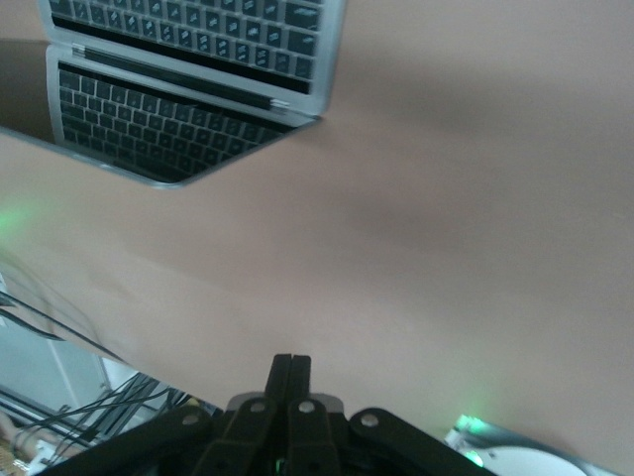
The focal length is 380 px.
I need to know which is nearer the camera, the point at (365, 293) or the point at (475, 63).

point at (475, 63)

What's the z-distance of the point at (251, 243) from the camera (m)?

0.450

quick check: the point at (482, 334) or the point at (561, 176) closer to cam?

point at (561, 176)

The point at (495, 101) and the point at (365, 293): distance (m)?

0.234

